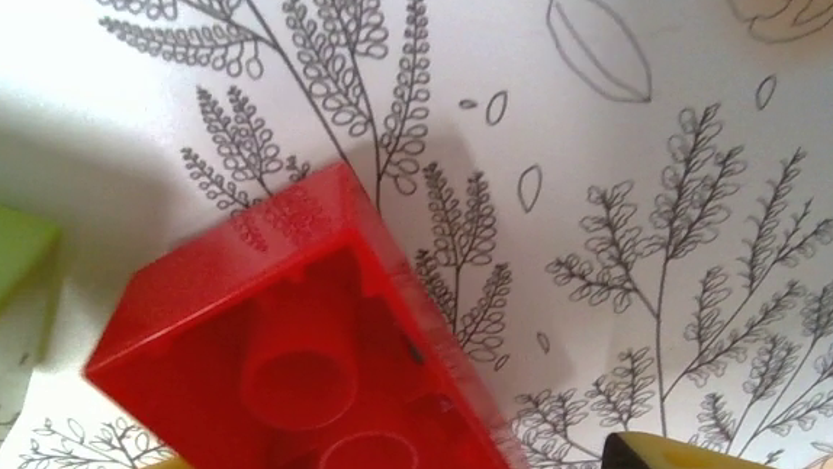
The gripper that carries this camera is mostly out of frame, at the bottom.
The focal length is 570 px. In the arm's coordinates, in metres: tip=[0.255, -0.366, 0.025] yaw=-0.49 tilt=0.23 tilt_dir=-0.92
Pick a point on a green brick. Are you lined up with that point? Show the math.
Green brick: at (10, 244)
Going straight down, the gripper lands at: (443, 459)
Gap right in the picture ~ -0.048 m
Gap up in the picture ~ 0.048 m
Picture right, in the arm's axes = (cos(yaw), sin(yaw)) = (cos(-0.49), sin(-0.49)) = (0.882, -0.471)
Picture up, in the arm's axes = (-sin(yaw), cos(yaw)) = (0.471, 0.882)
Move = gap right * picture right + gap up * picture up = -0.048 * (0.882, -0.471) + 0.048 * (0.471, 0.882) = (-0.020, 0.065) m
New position = tip + move = (0.255, -0.366) + (-0.020, 0.065) = (0.235, -0.301) m
Distance to move = sqrt((-0.020)**2 + 0.065**2) = 0.068 m
Lined up (within 0.02 m)? 0.068 >= 0.02, so no
